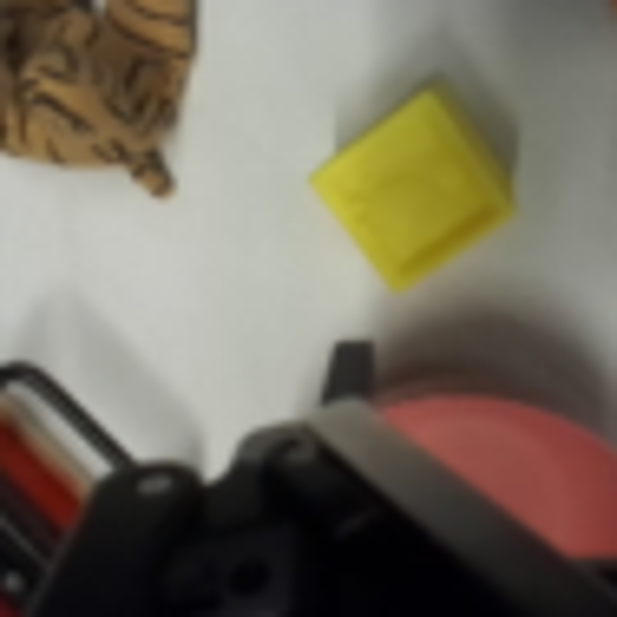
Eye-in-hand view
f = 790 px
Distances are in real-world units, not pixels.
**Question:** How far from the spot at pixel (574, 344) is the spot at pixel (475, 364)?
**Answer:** Approx. 4.5 centimetres

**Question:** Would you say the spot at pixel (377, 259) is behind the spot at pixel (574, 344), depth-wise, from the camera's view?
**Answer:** No

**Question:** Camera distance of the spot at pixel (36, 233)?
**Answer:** Approx. 37.9 centimetres

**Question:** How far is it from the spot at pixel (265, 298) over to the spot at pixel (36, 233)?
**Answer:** Approx. 10.8 centimetres

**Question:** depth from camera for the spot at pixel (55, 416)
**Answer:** Approx. 41.1 centimetres

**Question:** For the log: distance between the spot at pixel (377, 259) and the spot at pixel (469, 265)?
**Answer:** Approx. 6.2 centimetres

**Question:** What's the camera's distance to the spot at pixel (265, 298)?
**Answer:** Approx. 36.6 centimetres

